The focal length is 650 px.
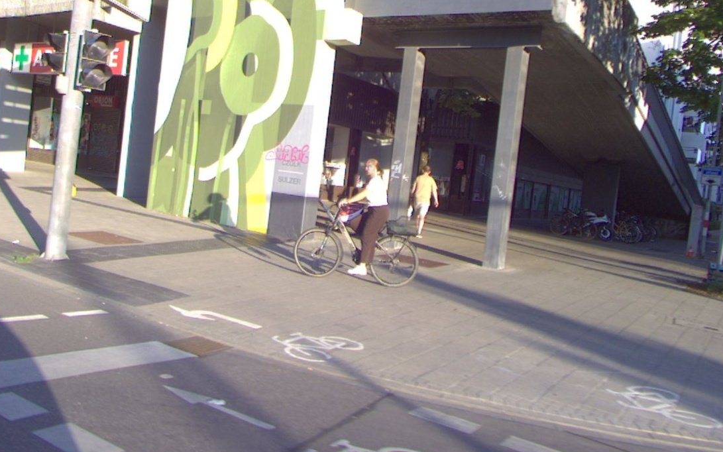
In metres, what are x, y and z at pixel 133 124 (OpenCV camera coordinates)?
(-6.46, -2.74, 17.85)

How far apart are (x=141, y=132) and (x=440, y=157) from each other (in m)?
15.6

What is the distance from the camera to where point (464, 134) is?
29.0m

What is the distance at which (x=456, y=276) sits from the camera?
11.8 m

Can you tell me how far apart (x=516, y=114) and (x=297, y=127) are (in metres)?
4.34

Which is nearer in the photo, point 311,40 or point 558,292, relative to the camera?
point 558,292

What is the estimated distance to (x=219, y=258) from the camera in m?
10.8

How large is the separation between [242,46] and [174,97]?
234 centimetres

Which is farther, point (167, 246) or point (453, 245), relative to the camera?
point (453, 245)

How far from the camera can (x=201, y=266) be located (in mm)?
9841

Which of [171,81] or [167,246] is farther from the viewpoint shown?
[171,81]

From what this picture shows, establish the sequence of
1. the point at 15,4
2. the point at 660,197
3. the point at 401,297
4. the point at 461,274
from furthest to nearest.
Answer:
the point at 660,197
the point at 15,4
the point at 461,274
the point at 401,297

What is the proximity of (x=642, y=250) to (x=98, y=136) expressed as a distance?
21671 millimetres

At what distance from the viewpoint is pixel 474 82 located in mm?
18714

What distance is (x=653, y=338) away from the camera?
345 inches

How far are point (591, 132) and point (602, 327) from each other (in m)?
14.6

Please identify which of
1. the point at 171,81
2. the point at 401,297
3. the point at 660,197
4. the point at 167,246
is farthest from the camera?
the point at 660,197

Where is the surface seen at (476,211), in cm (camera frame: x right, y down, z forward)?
(508, -64, 3012)

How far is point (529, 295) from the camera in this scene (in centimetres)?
1068

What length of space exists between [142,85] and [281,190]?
6.86 metres

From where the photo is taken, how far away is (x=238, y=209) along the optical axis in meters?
14.4

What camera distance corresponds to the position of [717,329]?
1010cm

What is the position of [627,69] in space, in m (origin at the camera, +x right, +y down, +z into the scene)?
(6.30, -3.63, 16.18)
